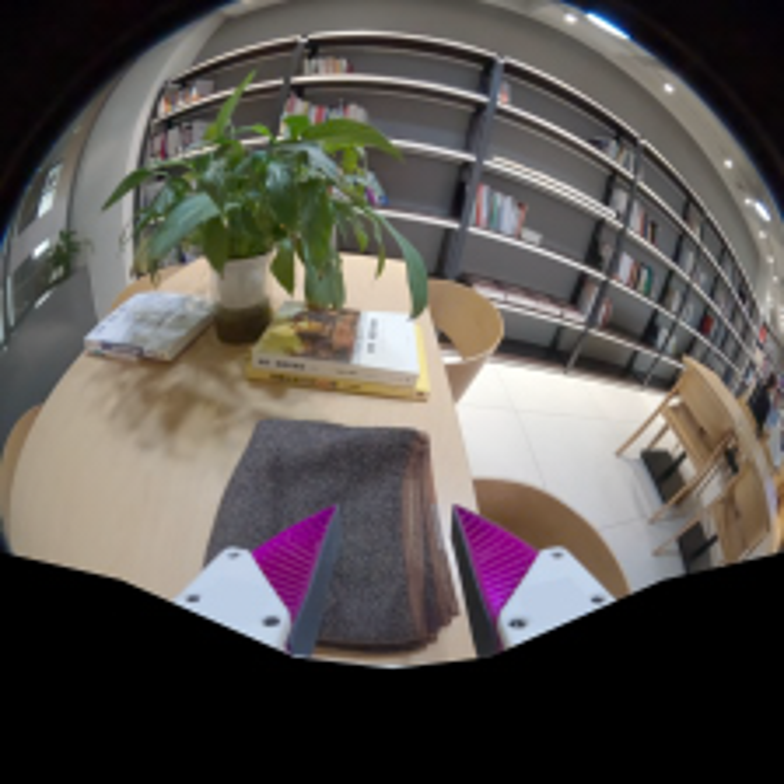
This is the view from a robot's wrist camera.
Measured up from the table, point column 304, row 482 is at 0.047m.
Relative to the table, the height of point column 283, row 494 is 0.047m.
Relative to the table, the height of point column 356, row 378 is 0.021m.
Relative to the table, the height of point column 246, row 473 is 0.052m.
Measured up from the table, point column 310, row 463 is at 0.051m.
